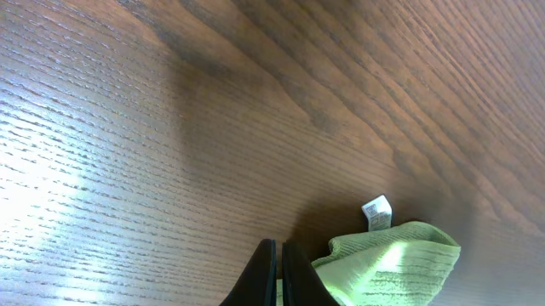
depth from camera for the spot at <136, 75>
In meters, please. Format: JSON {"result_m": 0.125}
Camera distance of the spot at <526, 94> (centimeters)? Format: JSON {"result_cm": 25.9}
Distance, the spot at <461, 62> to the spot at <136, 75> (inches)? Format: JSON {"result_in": 8.9}
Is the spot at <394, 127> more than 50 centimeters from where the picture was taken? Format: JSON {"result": false}
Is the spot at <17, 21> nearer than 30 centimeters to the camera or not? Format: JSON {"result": true}
